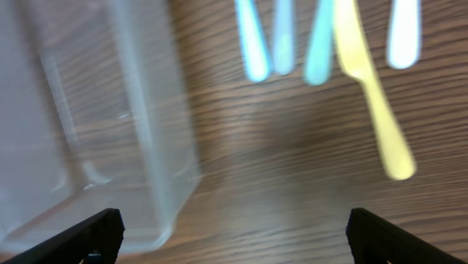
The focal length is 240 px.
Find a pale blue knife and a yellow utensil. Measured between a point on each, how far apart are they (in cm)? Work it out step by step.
Pale blue knife: at (317, 63), depth ~ 20.8 cm
Yellow utensil: at (355, 59), depth ~ 20.2 cm
Gap in the image plane ~ 3.0 cm
Depth gap = 20.8 - 20.2 = 0.6 cm
Straight-line distance = sqrt(gap in the image plane**2 + depth gap**2) = sqrt(3.0**2 + 0.6**2) = 3.1 cm
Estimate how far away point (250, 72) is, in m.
0.223
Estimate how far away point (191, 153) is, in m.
0.258
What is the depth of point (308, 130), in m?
0.226
